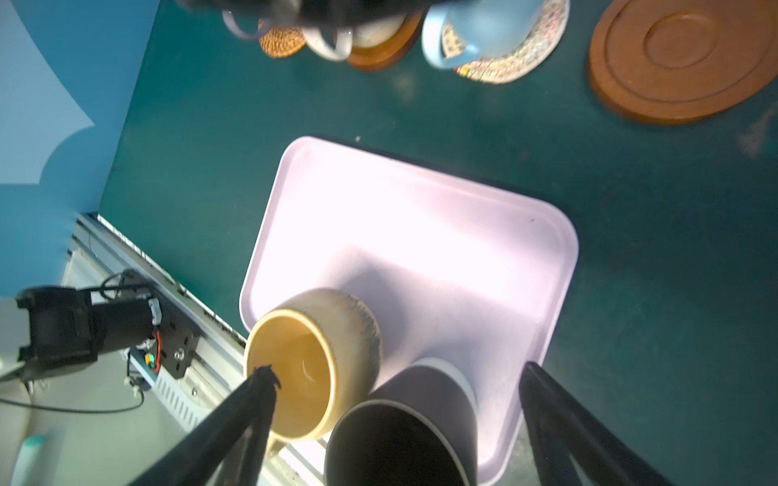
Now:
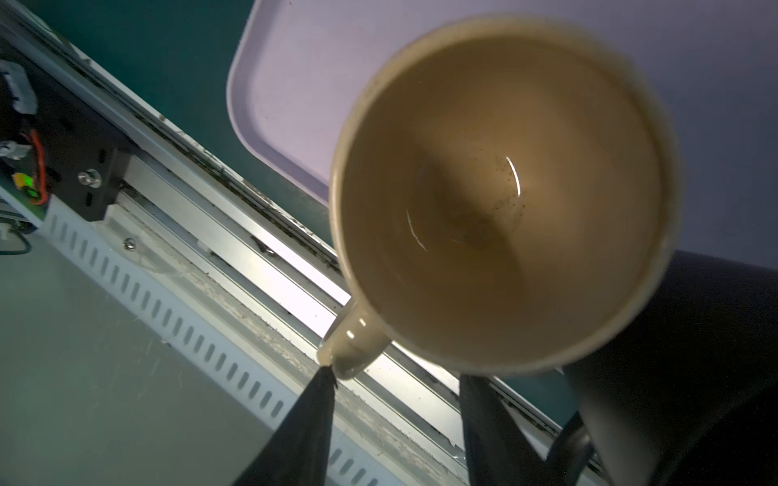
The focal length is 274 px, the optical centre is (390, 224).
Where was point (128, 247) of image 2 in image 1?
[193, 393]
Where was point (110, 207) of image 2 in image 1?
[187, 369]
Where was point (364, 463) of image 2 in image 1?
out of view
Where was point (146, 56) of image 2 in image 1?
[209, 285]
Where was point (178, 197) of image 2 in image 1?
[219, 358]
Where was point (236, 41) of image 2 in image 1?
[245, 273]
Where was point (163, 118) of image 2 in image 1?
[214, 315]
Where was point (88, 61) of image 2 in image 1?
[184, 291]
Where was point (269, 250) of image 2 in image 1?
hidden
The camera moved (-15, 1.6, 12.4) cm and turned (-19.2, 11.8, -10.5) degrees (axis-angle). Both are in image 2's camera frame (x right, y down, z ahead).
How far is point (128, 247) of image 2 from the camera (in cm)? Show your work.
Match in image 1: (193, 393)
Lens distortion: small, but non-square pixels can throw off triangulation
Depth ≈ 21.1 cm
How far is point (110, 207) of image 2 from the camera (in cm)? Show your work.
Match in image 1: (187, 369)
Lens distortion: small, but non-square pixels can throw off triangulation
Depth ≈ 20.9 cm
